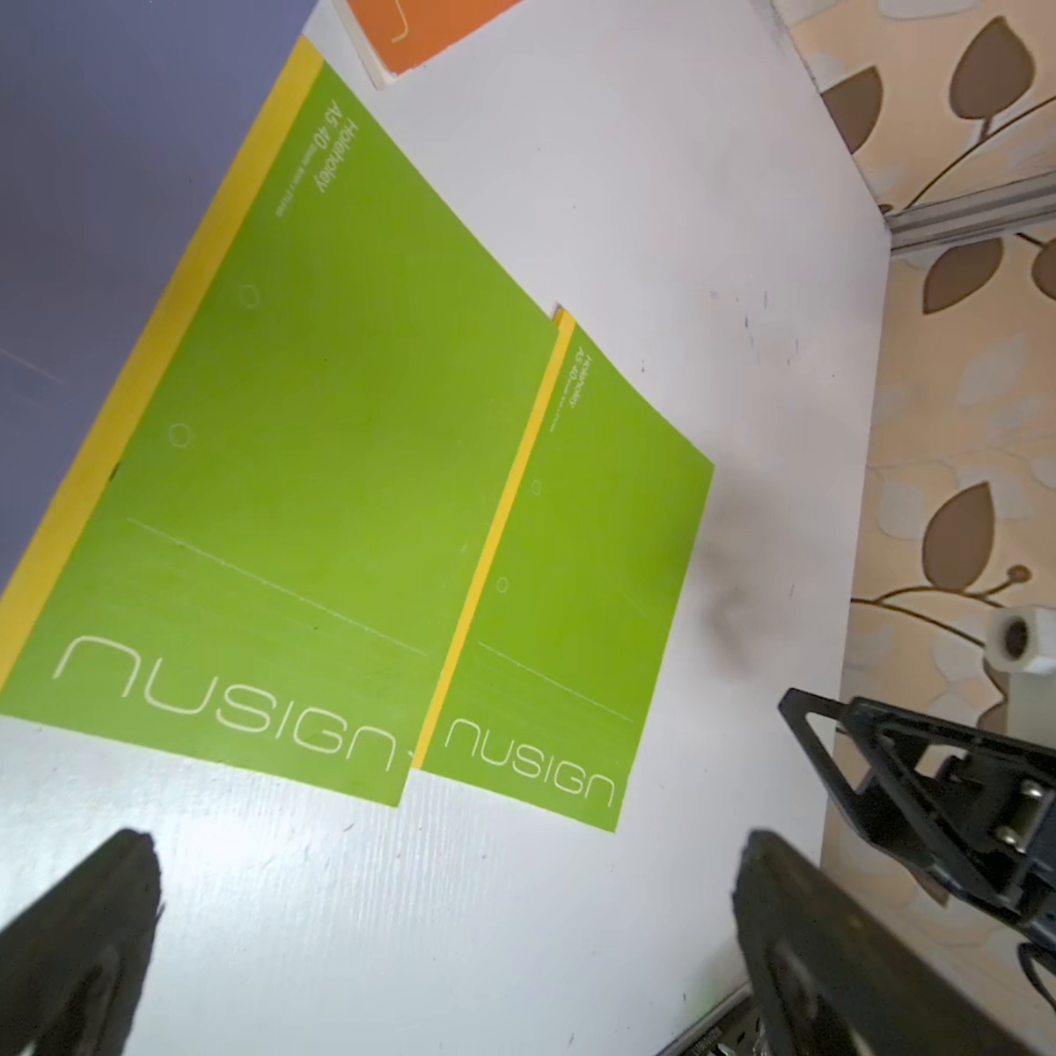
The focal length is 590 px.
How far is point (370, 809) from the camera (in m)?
0.232
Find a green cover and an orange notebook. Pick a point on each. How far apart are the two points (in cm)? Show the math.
Green cover: pixel (547, 706), depth ~ 30.1 cm
Orange notebook: pixel (424, 34), depth ~ 22.4 cm
Offset in the image plane ~ 26.9 cm
Depth offset = 30.1 - 22.4 = 7.7 cm
Straight-line distance = sqrt(offset in the image plane**2 + depth offset**2) = sqrt(26.9**2 + 7.7**2) = 28.0 cm
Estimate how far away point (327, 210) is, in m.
0.204
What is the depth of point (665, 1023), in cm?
40.6
